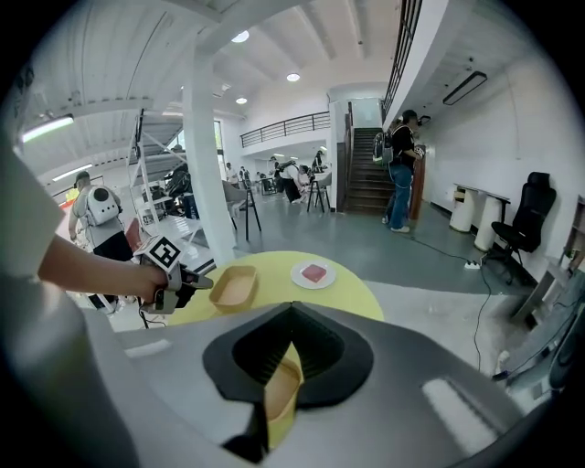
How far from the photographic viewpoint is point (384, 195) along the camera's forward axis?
249.0cm

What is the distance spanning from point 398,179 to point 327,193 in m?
1.648

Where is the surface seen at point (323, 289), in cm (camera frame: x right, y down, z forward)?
(9.1, 16.0, 39.0)

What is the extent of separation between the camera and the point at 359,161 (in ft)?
10.781

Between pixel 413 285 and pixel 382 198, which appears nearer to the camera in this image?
pixel 413 285

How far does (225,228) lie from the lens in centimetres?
144.8

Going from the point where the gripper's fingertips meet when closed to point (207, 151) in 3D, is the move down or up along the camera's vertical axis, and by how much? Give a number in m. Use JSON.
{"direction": "up", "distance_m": 0.869}

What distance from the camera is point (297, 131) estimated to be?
555.0 cm

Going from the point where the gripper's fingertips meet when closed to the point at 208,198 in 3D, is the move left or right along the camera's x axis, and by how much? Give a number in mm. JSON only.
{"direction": "left", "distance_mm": 818}

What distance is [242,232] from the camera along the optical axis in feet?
6.753

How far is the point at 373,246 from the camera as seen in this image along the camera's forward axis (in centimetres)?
140.1

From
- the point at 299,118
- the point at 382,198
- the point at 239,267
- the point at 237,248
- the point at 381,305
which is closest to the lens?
the point at 239,267

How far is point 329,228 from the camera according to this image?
195.7 centimetres

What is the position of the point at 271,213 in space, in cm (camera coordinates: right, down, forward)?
(-46.1, -47.9, 292.8)

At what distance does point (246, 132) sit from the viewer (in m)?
6.197

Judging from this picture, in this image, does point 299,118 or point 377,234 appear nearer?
point 377,234

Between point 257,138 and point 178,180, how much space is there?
22.217 ft

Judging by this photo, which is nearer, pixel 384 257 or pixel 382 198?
pixel 384 257

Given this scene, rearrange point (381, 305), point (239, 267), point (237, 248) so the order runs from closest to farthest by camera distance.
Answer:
1. point (239, 267)
2. point (381, 305)
3. point (237, 248)

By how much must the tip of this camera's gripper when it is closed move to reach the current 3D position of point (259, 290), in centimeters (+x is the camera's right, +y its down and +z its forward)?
(-9.7, 11.7, 30.1)

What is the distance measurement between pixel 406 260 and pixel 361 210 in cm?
157.2

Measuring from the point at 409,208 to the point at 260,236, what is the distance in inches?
102.20

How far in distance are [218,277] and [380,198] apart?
3013mm

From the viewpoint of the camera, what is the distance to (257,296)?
38.5 centimetres

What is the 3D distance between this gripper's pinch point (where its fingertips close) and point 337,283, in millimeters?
347

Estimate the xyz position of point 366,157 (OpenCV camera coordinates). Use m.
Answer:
(2.067, -2.191, 3.305)

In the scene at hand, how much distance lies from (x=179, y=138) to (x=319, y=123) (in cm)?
574.9
